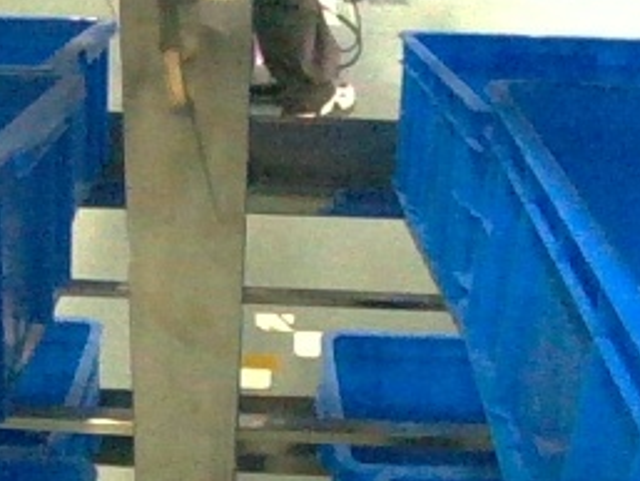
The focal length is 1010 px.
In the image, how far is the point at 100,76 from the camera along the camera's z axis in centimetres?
92.8

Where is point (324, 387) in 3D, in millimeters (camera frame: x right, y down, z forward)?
(3, 173, 1193)

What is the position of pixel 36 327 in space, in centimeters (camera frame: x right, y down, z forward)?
(-18.5, 5.7, 64.1)

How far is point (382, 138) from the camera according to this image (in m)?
1.085

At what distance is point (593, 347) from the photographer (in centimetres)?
39.9

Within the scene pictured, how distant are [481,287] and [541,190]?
0.407 ft

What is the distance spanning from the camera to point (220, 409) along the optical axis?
34.8 cm

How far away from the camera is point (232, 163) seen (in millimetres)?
298

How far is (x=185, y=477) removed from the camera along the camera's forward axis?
365 millimetres

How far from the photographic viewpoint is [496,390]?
570mm

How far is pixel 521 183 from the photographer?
542 millimetres

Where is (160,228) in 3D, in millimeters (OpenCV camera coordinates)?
(-49, -4, 307)

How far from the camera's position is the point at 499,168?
605 millimetres
